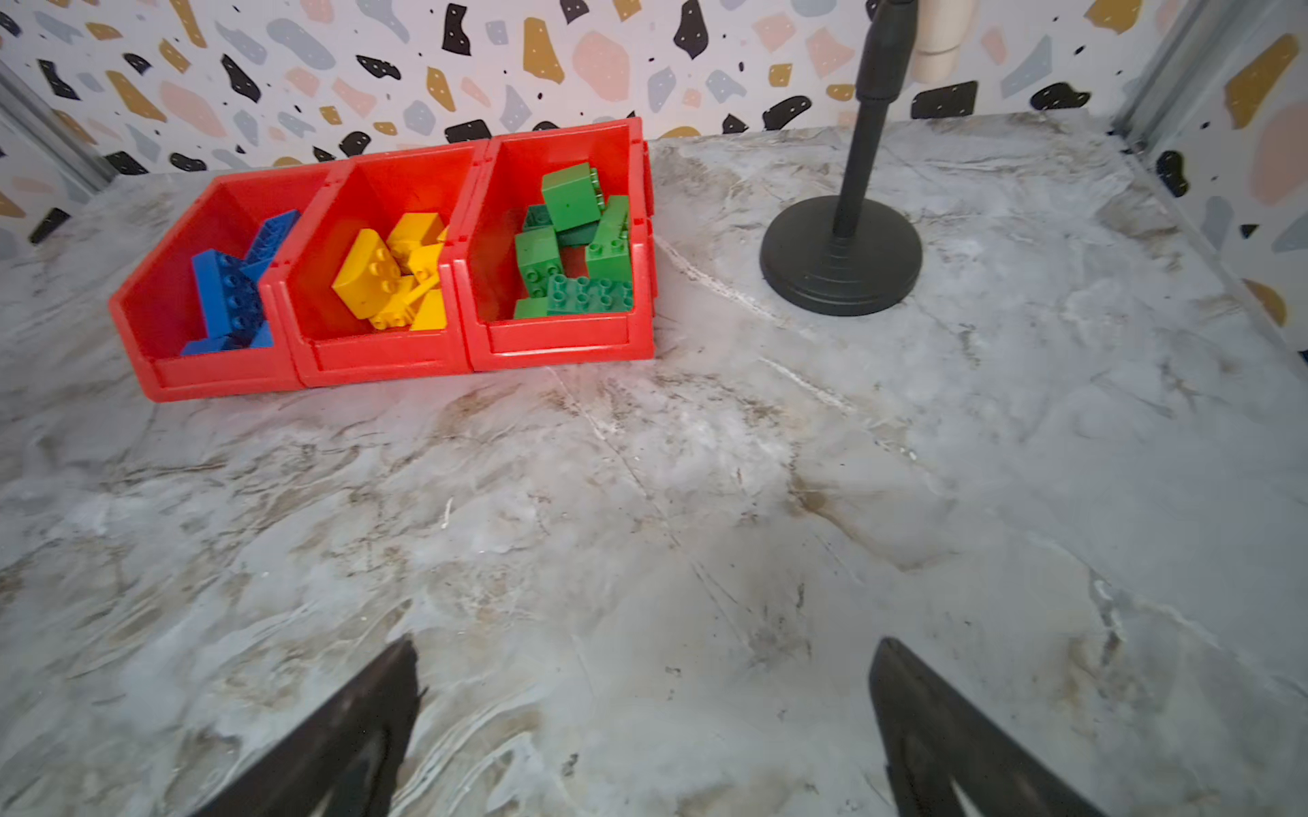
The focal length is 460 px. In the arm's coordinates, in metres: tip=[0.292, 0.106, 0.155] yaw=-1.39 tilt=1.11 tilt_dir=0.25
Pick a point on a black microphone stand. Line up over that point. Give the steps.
Black microphone stand: pixel (841, 253)
Where the gripper would land: (684, 719)
Gap right in the image ≈ 0.130 m
Gap up in the image ≈ 0.260 m
Image right, in the arm's axes = (cos(yaw), sin(yaw)) = (cos(-1.39), sin(-1.39)) = (0.180, -0.984)
Image up, in the arm's axes = (-sin(yaw), cos(yaw)) = (0.984, 0.180)
Move = gap right × image right + gap up × image up = 0.130 × (0.180, -0.984) + 0.260 × (0.984, 0.180) = (0.279, -0.081) m
New position = tip + move = (0.292, 0.106) + (0.279, -0.081) = (0.571, 0.025) m
Distance to move = √(0.279² + (-0.081)²) = 0.291 m
Lined up to begin with (within 0.02 m)? 0.291 ≥ 0.02, so no
